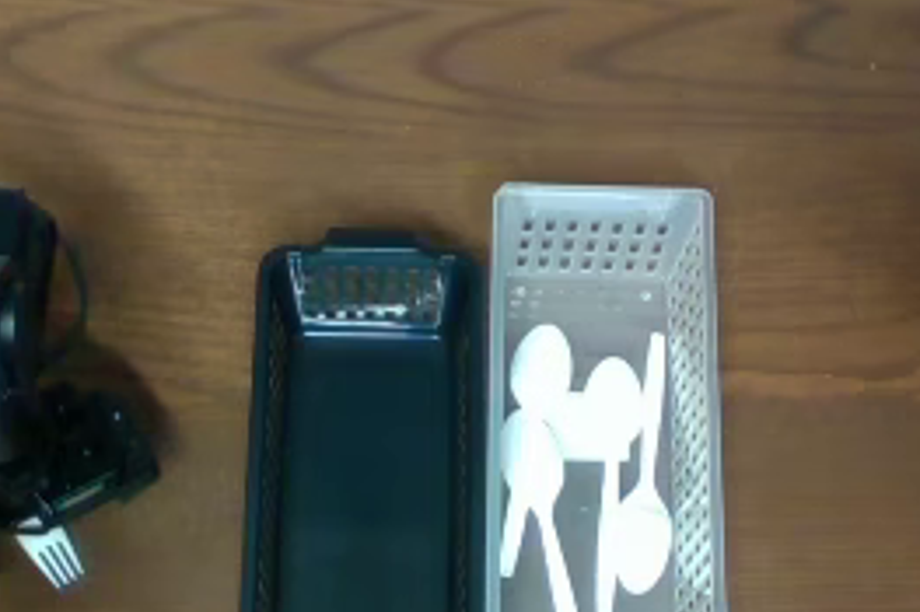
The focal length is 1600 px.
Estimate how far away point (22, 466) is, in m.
0.80
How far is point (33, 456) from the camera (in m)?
0.80
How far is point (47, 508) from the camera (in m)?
0.84
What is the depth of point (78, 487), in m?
0.84
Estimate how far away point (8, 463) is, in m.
0.80
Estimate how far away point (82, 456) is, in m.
0.85
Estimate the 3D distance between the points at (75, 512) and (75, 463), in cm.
2.7
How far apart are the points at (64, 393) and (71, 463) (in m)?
0.04
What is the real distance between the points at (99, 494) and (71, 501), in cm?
1.6
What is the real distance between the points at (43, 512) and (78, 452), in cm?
3.7
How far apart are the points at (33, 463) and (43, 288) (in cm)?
8.8
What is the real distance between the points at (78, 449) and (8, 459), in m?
0.07
